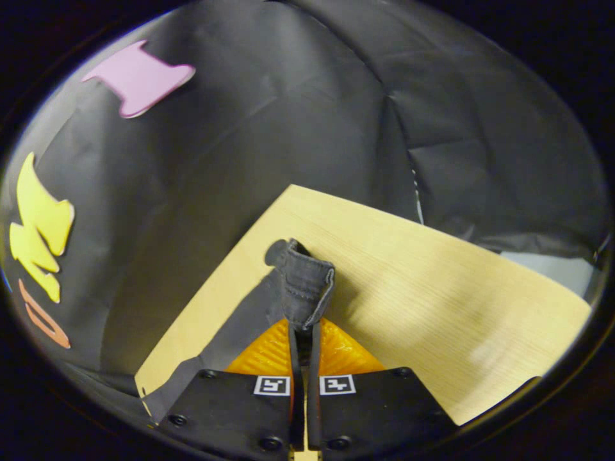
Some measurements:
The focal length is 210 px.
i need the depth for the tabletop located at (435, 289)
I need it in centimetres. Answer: 14.5cm.
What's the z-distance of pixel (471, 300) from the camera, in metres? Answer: 0.117m.
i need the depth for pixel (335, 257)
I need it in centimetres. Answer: 24.1cm.
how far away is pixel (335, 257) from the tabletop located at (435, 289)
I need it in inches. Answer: 4.9in.
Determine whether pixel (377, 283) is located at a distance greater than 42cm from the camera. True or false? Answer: False.
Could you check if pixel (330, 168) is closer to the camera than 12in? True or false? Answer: False.
